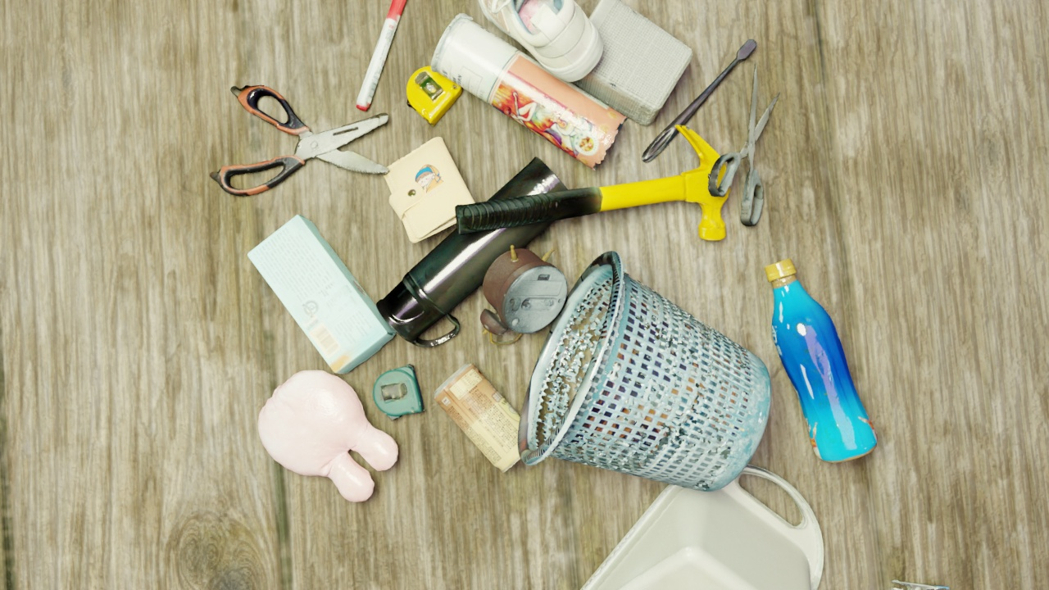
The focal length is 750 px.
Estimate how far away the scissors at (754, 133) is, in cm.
81.7
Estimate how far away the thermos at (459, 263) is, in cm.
84.2
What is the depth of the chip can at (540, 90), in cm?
83.0
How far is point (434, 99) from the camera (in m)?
0.852
